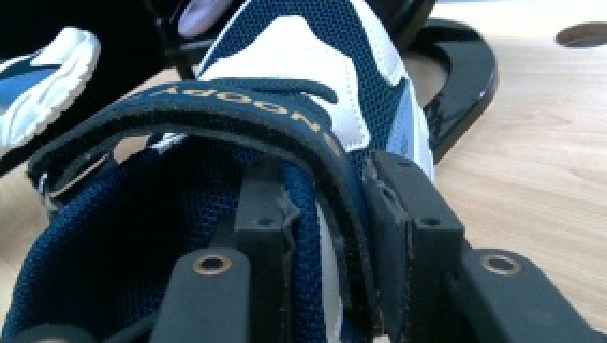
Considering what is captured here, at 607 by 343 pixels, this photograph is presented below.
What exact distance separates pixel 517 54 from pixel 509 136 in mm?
124

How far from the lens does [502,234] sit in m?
0.272

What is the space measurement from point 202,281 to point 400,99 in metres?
0.117

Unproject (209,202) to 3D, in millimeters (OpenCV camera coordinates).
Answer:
(-25, 8, 124)

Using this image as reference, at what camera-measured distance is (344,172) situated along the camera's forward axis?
9.3 cm

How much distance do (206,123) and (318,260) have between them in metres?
0.034

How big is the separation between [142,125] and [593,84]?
0.365 m

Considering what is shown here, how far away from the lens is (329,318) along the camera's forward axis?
0.092 m

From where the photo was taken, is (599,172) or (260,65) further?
(599,172)

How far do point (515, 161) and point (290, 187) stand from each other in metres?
0.268

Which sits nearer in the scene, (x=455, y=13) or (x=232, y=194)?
(x=232, y=194)

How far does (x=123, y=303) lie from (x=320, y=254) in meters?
0.060

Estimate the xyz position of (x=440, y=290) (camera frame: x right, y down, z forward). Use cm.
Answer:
(2.2, 2.0, 7.8)

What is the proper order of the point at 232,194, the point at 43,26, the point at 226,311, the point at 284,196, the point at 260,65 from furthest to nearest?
1. the point at 43,26
2. the point at 260,65
3. the point at 232,194
4. the point at 284,196
5. the point at 226,311

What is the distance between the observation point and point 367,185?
99 millimetres

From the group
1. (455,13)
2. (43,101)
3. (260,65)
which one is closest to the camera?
(260,65)

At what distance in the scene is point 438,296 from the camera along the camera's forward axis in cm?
7.8

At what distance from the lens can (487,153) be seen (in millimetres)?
331

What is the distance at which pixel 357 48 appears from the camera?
164mm

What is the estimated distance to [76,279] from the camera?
9.7cm

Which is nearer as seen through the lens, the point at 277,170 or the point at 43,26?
the point at 277,170

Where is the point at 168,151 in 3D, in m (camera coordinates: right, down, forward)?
(-0.035, -0.005, 0.121)

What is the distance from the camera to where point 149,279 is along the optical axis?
0.404ft
